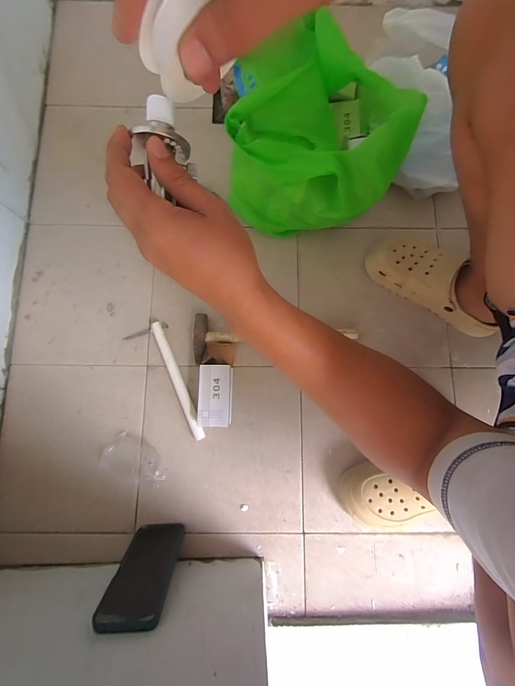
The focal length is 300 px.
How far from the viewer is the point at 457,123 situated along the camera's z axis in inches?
13.06

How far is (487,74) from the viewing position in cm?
27.3

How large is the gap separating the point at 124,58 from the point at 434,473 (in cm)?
99.9

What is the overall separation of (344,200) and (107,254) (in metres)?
0.48

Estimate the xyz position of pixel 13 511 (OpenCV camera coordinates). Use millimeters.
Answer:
(-425, 293, 525)

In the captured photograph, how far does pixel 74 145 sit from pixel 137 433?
2.157 feet

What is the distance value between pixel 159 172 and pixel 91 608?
557 mm

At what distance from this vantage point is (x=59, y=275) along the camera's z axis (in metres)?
0.62

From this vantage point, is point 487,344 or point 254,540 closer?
point 254,540

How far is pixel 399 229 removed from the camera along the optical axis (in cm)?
64.5

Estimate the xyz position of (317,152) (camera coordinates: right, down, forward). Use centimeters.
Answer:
(9.3, -29.6, 46.9)

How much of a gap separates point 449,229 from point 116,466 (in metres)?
0.82

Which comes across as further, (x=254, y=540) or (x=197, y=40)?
(x=254, y=540)

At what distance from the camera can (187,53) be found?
0.16 m

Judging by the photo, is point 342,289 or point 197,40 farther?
point 342,289

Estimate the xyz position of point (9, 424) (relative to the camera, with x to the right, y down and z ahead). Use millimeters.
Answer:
(-458, 151, 558)

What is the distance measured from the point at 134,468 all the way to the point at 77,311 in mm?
326

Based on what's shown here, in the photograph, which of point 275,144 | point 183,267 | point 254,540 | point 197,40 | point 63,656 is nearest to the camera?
point 197,40

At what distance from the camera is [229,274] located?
0.759ft

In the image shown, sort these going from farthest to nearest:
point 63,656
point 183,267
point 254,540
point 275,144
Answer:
point 254,540 → point 275,144 → point 63,656 → point 183,267

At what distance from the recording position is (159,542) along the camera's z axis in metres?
0.49

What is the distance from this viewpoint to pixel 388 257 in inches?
22.52

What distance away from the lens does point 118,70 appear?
0.71 meters
